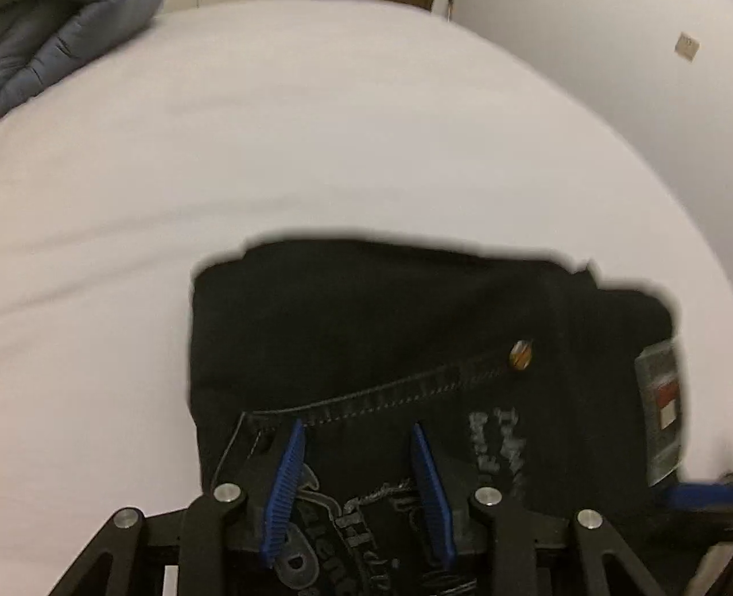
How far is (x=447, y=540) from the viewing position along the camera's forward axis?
5.9cm

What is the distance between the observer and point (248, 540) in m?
0.06

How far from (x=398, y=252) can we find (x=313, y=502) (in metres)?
0.13

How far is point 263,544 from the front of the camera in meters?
0.06

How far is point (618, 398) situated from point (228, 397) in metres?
0.18

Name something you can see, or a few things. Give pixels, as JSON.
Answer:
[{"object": "white bed", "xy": [241, 140]}]

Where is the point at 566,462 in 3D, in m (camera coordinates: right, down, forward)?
(0.086, 0.068, 0.120)

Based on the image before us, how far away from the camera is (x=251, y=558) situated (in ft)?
0.19

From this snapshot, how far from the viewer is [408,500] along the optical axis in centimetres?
9.9

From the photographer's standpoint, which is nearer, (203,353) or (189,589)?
(189,589)

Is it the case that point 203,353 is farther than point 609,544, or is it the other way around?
point 203,353

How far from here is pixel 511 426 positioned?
12.7 centimetres

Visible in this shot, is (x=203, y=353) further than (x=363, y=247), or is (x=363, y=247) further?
(x=363, y=247)

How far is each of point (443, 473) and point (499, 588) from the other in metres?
0.04

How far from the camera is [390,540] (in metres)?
0.10

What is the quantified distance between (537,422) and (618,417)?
0.178ft

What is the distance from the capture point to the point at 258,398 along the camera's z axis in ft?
0.38

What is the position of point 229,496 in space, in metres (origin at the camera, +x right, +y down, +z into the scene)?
(-0.031, 0.045, 0.067)
